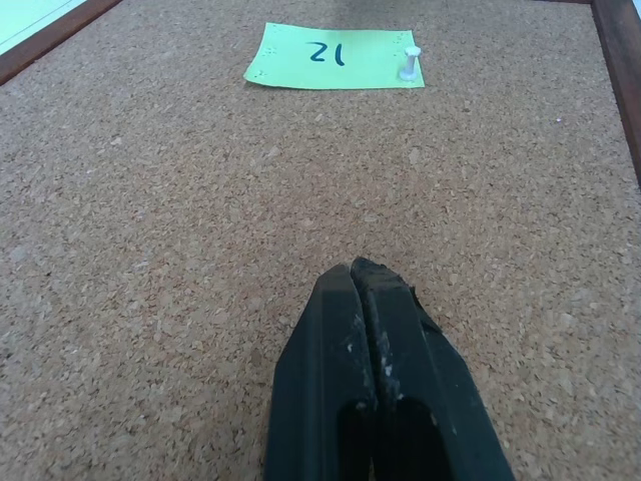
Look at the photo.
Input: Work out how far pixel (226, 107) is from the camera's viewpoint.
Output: 15.7 cm.
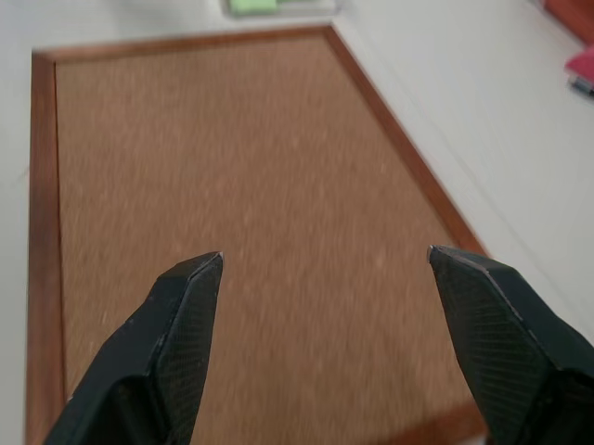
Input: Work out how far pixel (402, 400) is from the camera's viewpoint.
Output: 19.9 cm.
